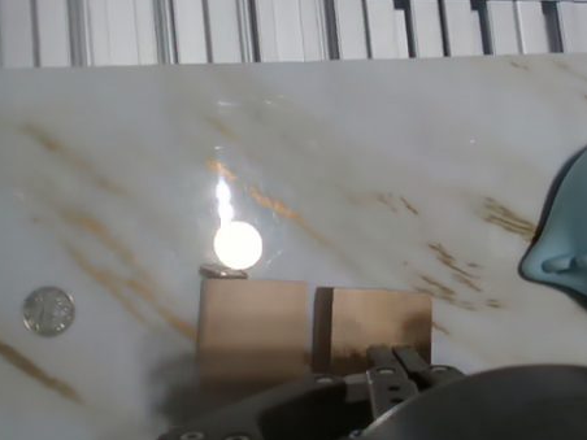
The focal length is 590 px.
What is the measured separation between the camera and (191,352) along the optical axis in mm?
304

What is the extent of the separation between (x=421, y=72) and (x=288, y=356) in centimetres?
18.1

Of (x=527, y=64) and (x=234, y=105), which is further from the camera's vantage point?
(x=527, y=64)

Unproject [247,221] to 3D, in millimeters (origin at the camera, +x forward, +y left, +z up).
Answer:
(315, 25, -1)

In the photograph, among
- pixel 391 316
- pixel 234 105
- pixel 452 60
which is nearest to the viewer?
pixel 391 316

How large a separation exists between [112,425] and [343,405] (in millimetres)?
197

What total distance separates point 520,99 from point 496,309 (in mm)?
123

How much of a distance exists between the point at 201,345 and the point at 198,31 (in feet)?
0.565

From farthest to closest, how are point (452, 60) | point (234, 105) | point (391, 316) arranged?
1. point (452, 60)
2. point (234, 105)
3. point (391, 316)

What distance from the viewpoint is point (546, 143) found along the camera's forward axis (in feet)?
1.132

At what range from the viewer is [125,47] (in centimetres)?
31.7

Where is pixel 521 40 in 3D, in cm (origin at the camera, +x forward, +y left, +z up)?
(35.2, -13.5, 10.6)

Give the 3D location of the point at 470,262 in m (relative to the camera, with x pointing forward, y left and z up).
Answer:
(0.331, -0.100, -0.024)

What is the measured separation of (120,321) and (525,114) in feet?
0.837

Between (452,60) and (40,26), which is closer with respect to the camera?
(40,26)

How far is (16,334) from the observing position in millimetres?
293

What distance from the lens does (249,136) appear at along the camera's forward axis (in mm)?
320

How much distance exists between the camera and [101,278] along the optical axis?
0.989 feet

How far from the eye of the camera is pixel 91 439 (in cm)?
29.3

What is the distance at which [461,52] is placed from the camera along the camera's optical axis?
13.61 inches

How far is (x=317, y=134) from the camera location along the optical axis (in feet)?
1.070

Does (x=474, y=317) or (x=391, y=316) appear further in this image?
(x=474, y=317)

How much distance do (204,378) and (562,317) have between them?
0.207 meters
